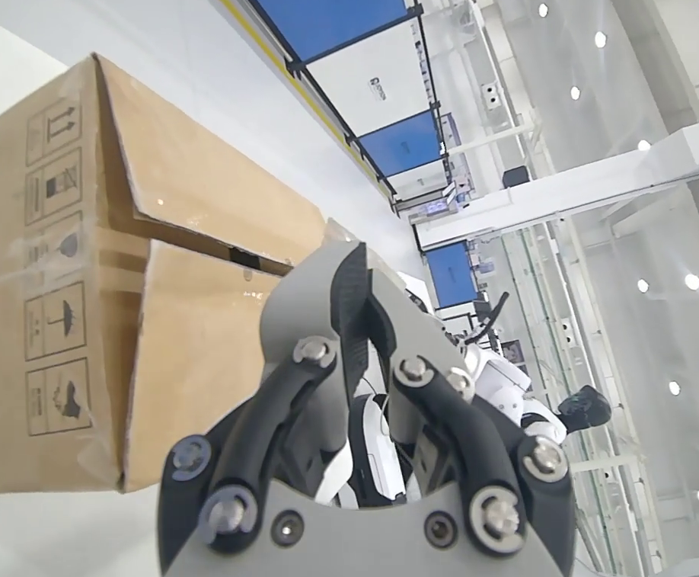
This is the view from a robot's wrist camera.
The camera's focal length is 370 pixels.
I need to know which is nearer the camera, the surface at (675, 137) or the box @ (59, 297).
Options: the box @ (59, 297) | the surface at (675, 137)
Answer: the box @ (59, 297)
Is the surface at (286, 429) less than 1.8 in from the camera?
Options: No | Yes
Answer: No
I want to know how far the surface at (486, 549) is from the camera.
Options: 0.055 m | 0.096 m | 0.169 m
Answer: 0.055 m
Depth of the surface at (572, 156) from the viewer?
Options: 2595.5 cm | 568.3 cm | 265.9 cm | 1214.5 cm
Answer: 568.3 cm
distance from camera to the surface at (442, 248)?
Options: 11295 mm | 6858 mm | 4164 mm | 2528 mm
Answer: 6858 mm
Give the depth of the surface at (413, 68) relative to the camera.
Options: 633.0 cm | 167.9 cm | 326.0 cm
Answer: 326.0 cm
